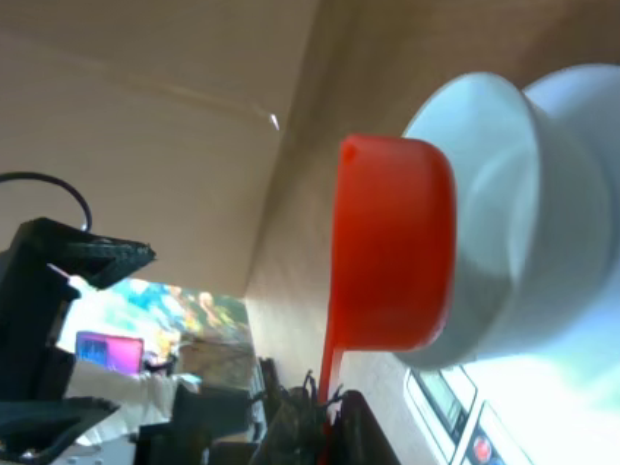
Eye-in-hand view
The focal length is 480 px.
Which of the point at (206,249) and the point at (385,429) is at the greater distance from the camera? The point at (206,249).
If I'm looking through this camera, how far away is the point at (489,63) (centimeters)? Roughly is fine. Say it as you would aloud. Thirty-three centimetres.
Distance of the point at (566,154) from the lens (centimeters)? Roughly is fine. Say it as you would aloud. Fifteen centimetres.
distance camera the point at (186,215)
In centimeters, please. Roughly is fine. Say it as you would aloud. One hundred one centimetres.
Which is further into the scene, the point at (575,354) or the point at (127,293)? The point at (127,293).
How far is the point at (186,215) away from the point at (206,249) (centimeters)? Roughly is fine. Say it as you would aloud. Nine centimetres.
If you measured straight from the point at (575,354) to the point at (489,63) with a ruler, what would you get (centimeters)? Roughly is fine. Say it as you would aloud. Twenty-three centimetres.
